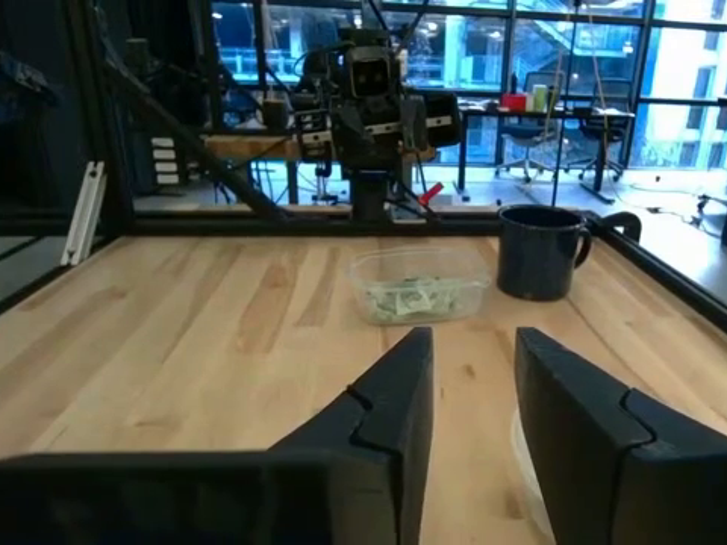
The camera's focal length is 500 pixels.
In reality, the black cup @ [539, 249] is 0.09 metres wide.
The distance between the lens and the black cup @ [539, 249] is 0.53 metres.
